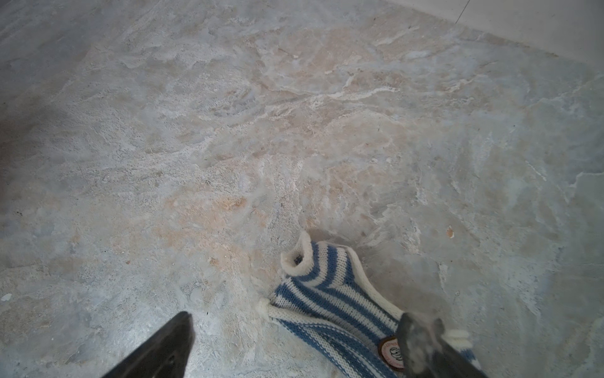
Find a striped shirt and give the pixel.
(326, 294)
